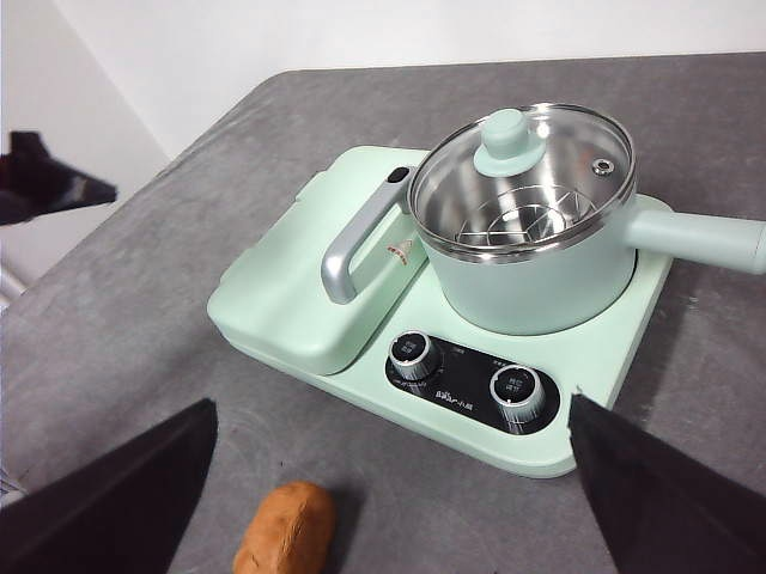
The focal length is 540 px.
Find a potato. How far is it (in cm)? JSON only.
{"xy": [285, 526], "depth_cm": 36.6}
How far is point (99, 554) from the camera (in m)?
0.082
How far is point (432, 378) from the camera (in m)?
0.397
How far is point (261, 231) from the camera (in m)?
0.710
